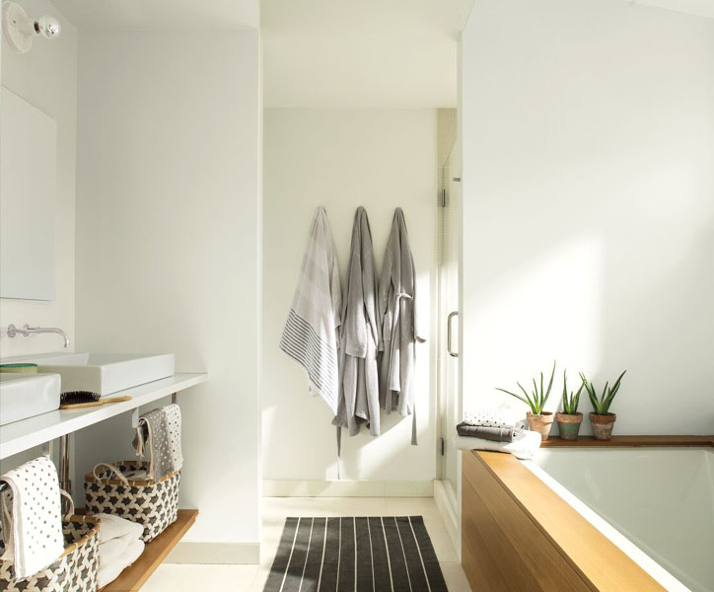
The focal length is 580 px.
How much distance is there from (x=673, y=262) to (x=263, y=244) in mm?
2113

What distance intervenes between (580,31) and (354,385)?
2047 mm

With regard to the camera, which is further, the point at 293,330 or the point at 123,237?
the point at 293,330

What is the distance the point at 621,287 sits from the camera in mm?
2471

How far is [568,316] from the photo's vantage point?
2471mm

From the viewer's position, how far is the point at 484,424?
2184 mm

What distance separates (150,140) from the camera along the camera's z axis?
246cm

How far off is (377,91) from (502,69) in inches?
33.6

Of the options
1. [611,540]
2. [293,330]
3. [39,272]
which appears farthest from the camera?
[293,330]

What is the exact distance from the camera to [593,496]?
2.21 meters

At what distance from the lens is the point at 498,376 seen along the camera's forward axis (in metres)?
2.47

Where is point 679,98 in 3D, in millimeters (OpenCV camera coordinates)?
(1393, -853, 2484)

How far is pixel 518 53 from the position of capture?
2.48m

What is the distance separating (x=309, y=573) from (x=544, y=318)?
145 centimetres

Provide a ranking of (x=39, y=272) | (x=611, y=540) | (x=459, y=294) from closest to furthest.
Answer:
(x=611, y=540), (x=39, y=272), (x=459, y=294)

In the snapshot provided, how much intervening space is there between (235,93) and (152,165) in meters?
0.47

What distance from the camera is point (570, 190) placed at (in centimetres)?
248

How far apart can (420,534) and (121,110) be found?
2.37 meters

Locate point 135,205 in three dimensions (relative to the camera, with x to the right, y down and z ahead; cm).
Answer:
(-94, -38, 246)

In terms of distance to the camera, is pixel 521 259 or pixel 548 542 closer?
pixel 548 542

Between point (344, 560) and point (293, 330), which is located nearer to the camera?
point (344, 560)

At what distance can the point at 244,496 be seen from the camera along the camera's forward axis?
246 cm

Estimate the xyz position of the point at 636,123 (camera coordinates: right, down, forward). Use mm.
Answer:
(1205, -742, 2482)
